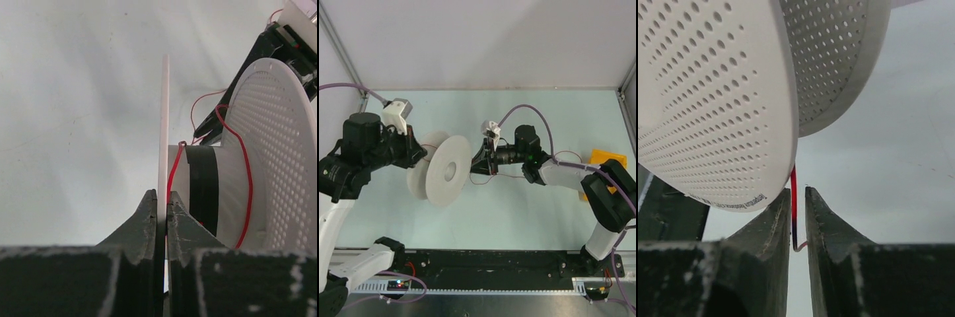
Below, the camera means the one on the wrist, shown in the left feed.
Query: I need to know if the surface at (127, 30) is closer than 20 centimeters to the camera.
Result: No
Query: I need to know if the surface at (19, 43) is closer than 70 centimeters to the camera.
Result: Yes
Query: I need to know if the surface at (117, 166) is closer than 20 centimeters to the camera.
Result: No
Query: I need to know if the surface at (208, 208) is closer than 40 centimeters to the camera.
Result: Yes
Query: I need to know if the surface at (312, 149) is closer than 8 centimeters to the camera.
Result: No
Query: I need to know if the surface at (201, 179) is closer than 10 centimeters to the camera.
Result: No
